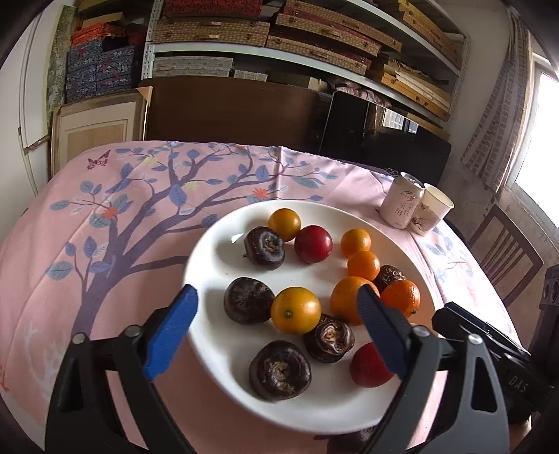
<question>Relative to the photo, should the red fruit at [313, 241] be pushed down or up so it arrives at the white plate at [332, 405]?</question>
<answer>down</answer>
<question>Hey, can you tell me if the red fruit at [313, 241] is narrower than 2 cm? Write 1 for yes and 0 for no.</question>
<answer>0</answer>
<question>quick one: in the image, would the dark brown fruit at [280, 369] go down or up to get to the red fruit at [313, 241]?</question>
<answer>up</answer>
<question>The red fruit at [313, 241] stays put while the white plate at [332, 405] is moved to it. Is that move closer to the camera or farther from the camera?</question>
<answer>farther</answer>
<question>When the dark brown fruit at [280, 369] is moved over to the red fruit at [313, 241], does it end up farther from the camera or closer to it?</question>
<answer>farther</answer>
